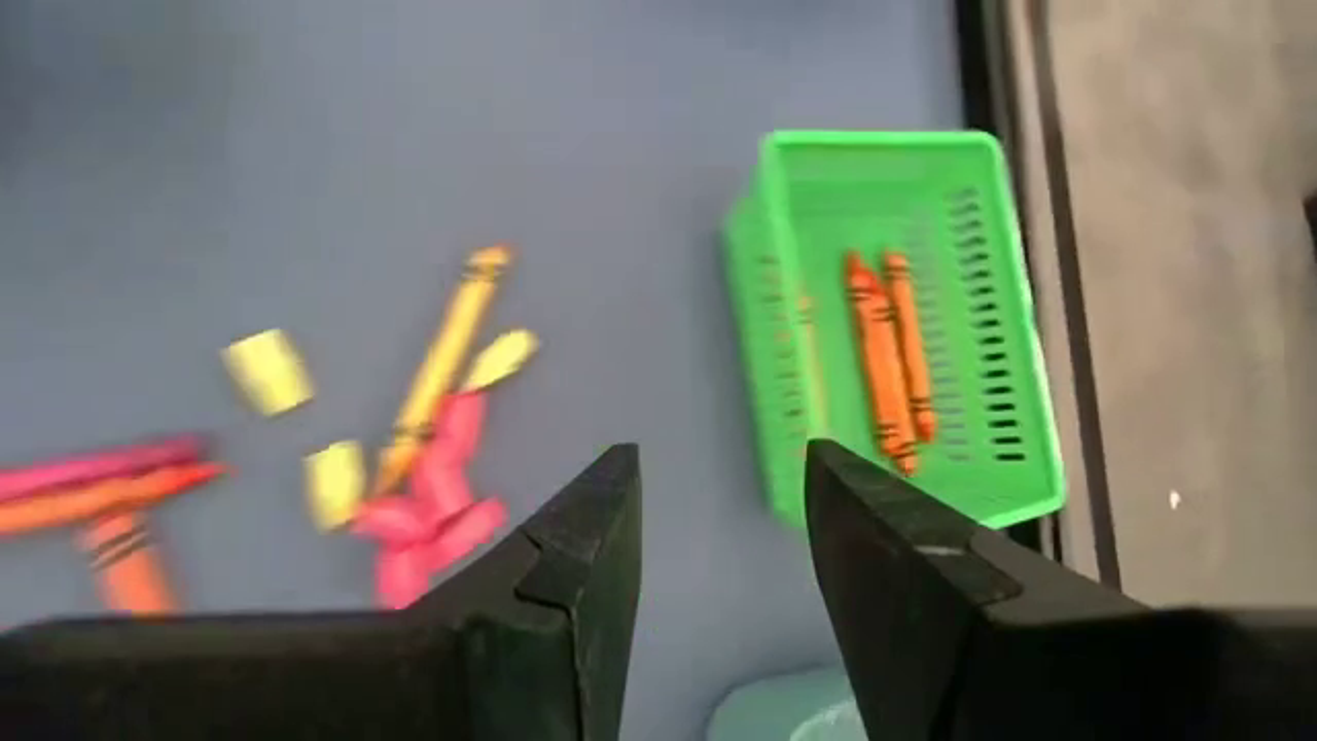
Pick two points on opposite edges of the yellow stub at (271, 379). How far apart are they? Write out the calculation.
Real size ≈ 2.5 cm
Edges: (251, 339), (287, 410)
Size in the image = √((287 - 251)² + (410 - 339)²) = 80 px
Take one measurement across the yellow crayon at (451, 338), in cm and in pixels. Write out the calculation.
Real size ≈ 9.4 cm
Edges: (379, 493), (496, 245)
Size in the image = √((496 - 379)² + (493 - 245)²) = 274 px
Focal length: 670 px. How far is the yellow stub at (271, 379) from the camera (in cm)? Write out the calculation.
Depth = focal length · real size / size in the image = 670 · 2.5 / 80 = 20.9 cm
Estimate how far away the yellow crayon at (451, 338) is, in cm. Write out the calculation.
Depth = focal length · real size / size in the image = 670 · 9.4 / 274 = 23.0 cm
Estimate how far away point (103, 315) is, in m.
0.200
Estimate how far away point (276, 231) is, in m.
0.220
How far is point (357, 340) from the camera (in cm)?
22.6
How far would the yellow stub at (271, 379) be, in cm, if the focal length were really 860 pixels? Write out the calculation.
Depth = focal length · real size / size in the image = 860 · 2.5 / 80 = 26.9 cm
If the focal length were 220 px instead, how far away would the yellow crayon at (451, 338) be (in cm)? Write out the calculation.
Depth = focal length · real size / size in the image = 220 · 9.4 / 274 = 7.5 cm
